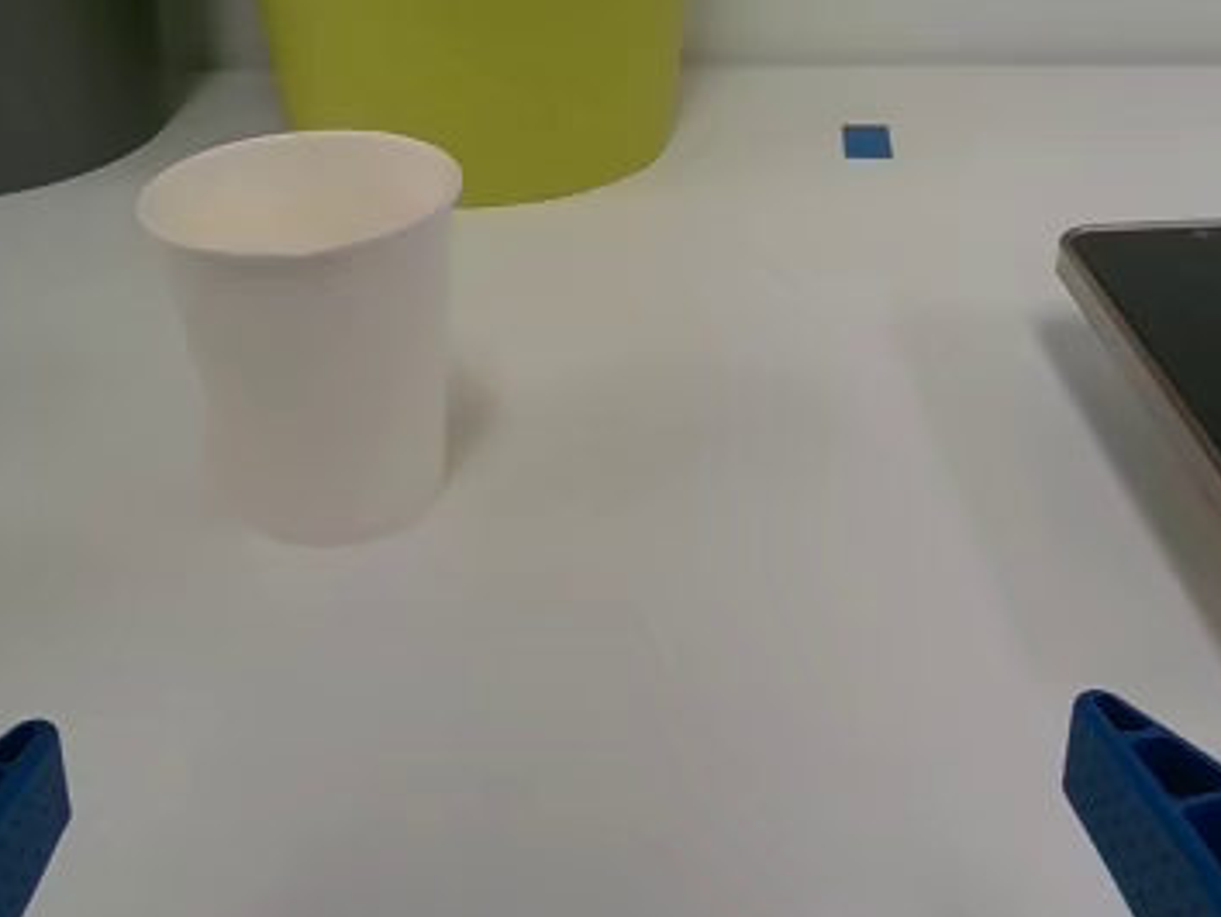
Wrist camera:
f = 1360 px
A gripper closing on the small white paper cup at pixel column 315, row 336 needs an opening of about 6.0 centimetres.
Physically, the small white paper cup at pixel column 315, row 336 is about 10.0 centimetres in length.
